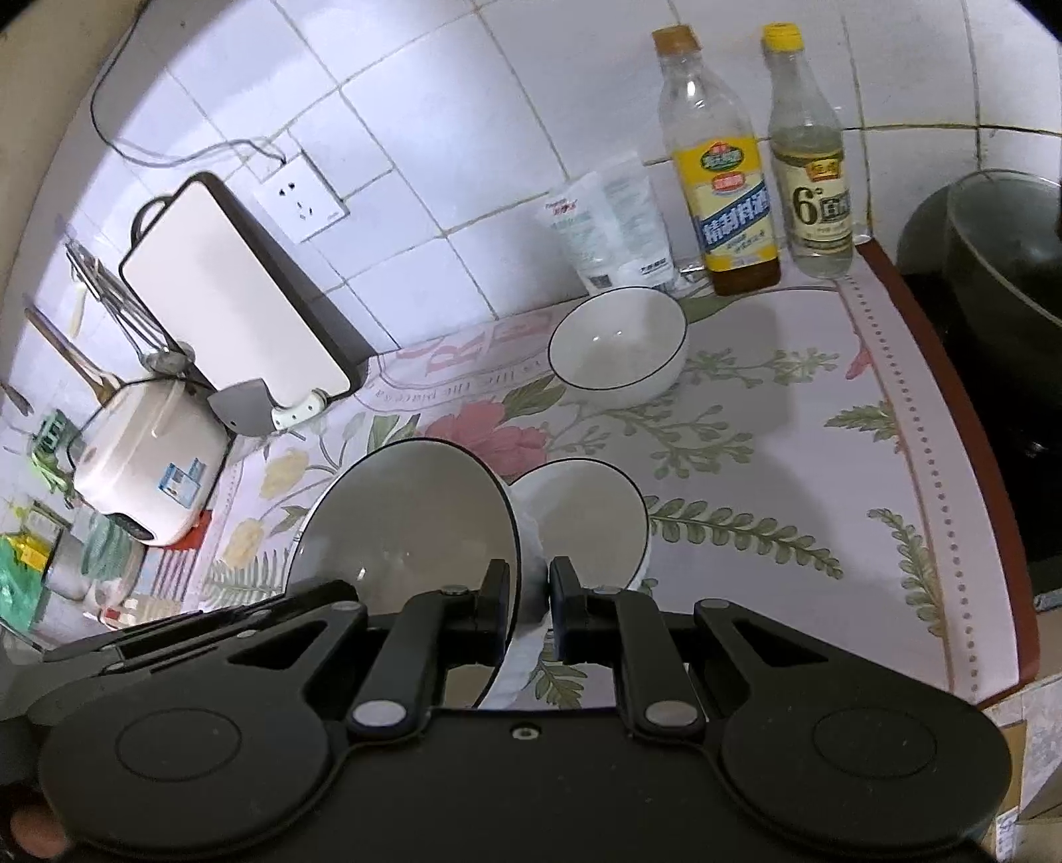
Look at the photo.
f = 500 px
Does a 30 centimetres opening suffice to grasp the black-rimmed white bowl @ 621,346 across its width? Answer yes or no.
Yes.
